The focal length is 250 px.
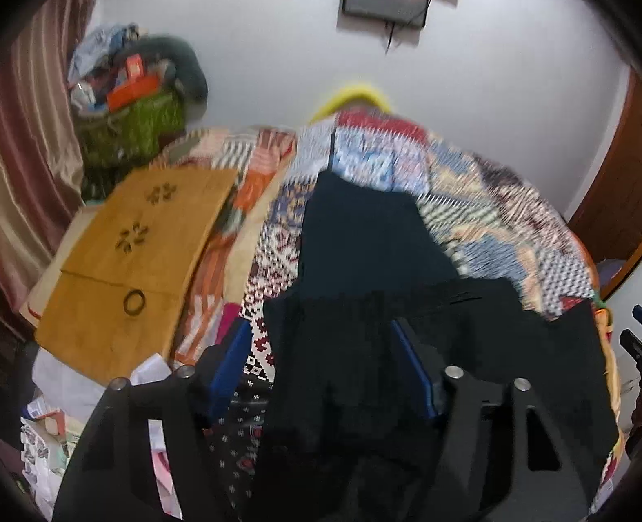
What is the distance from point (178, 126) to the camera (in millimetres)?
1016

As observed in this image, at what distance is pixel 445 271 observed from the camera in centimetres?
30.4

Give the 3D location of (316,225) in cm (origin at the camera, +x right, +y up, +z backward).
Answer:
(-0.7, 5.3, -37.7)

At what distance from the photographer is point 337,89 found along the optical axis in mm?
1063

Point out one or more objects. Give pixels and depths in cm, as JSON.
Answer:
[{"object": "patchwork bedspread", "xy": [502, 223], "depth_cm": 34.9}, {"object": "wooden folding tray", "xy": [127, 260], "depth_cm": 35.9}]

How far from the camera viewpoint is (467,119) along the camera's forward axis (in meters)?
1.10

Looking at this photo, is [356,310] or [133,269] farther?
[133,269]

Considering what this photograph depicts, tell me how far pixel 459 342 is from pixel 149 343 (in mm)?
393

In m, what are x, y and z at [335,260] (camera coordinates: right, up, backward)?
(0.019, 0.000, -0.332)

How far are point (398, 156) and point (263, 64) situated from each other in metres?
1.00

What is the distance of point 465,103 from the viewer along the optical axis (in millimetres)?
1029

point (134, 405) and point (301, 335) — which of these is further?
point (301, 335)

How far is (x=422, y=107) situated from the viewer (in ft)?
3.60

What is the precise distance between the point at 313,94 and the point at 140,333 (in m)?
1.28

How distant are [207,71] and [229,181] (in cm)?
100.1

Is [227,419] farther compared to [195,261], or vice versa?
[195,261]

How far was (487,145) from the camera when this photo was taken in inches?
47.41

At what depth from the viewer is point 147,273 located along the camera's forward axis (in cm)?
34.7
